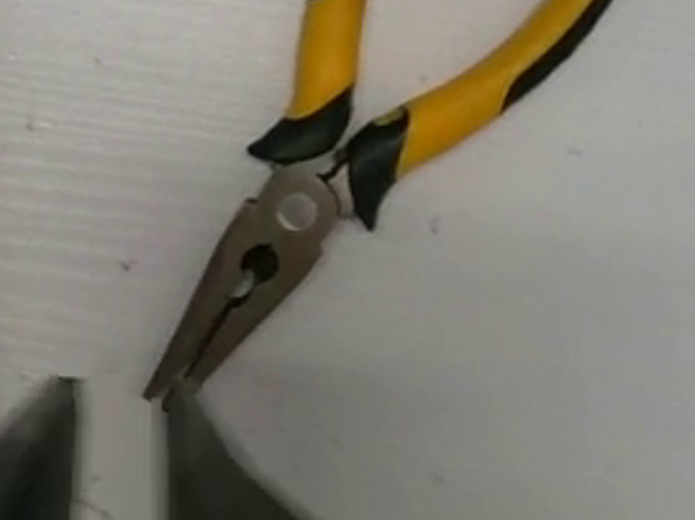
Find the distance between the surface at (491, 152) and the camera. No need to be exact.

247mm.

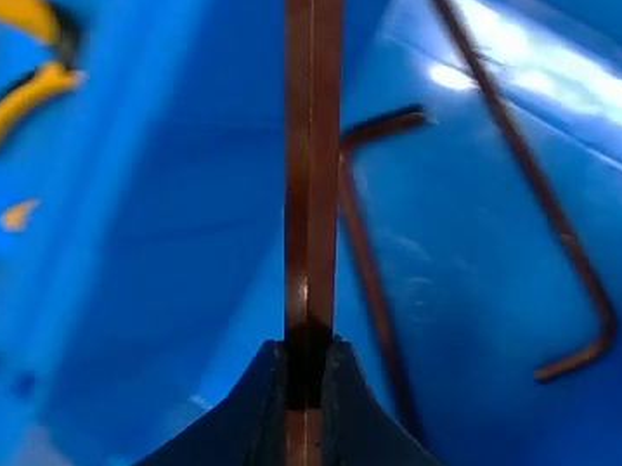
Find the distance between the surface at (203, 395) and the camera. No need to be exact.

293mm.

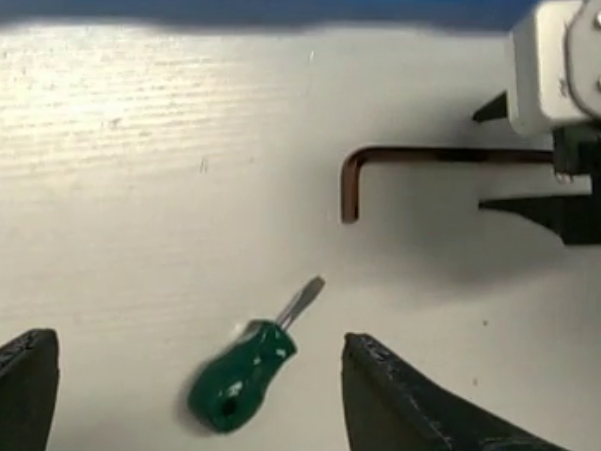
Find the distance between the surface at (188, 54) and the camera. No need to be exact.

341mm.

